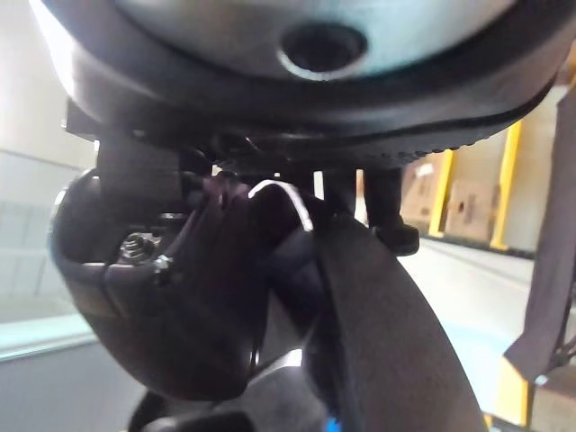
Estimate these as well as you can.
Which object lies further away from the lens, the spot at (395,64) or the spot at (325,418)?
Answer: The spot at (325,418).
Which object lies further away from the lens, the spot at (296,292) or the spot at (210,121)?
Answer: The spot at (296,292).
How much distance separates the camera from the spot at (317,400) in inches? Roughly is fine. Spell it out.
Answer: Three inches.
